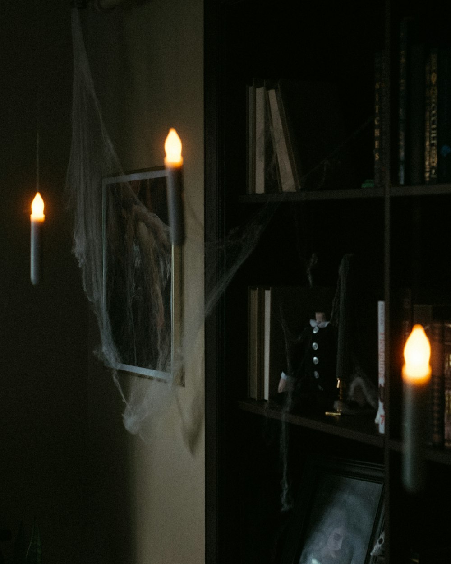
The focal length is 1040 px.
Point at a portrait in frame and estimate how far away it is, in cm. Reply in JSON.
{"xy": [141, 277], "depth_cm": 234.9}
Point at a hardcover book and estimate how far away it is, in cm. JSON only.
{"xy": [378, 117], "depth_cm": 174.7}
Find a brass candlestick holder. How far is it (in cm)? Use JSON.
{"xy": [339, 400], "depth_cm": 190.0}
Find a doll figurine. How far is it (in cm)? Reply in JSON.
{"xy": [311, 367], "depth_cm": 197.6}
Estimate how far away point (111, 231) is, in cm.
243.2
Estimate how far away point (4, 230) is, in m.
2.544
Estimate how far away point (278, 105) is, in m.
1.959
